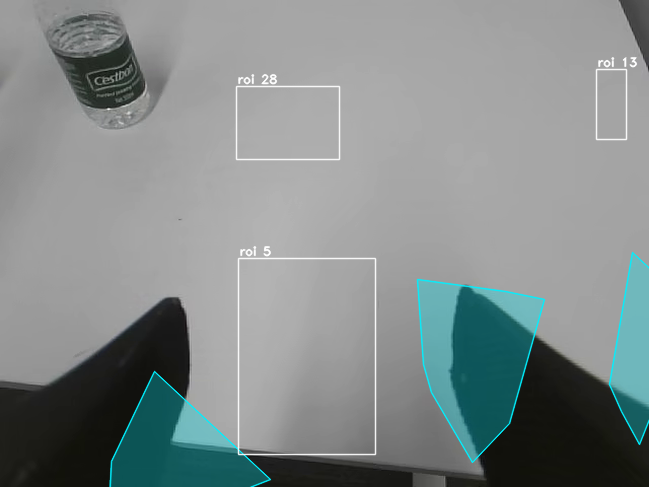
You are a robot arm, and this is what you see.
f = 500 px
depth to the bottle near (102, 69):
40.3 cm
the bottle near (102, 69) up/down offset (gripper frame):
2.0 cm up
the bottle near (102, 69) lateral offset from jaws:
17.0 cm left
